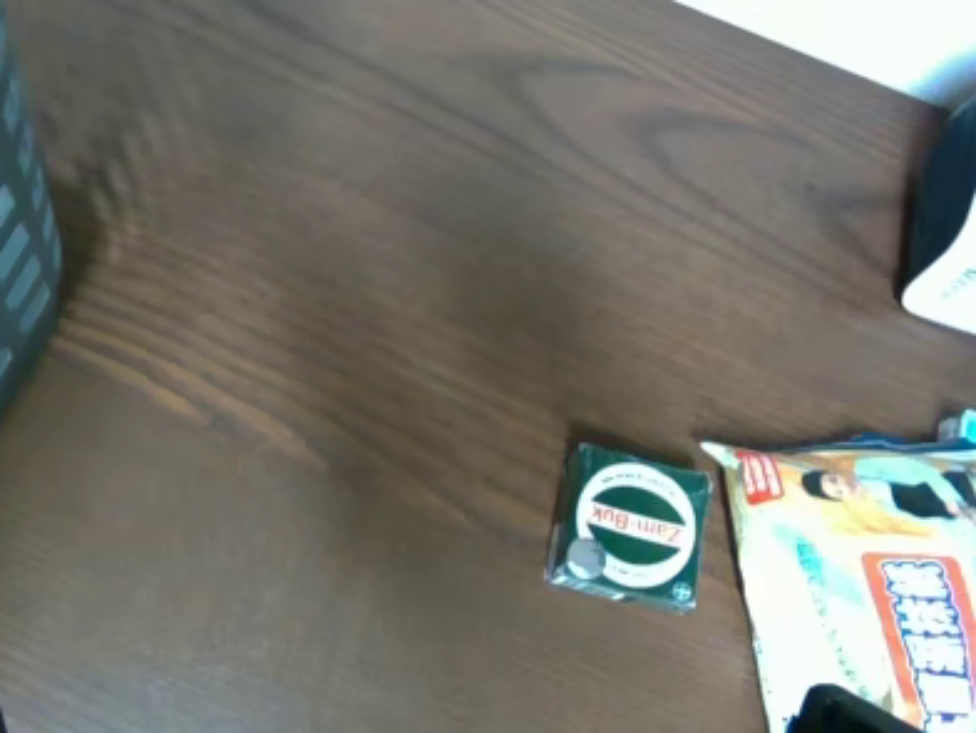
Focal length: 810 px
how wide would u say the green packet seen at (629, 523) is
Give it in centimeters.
About 6.4 centimeters.

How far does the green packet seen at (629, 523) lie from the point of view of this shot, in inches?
14.1 inches from the camera.

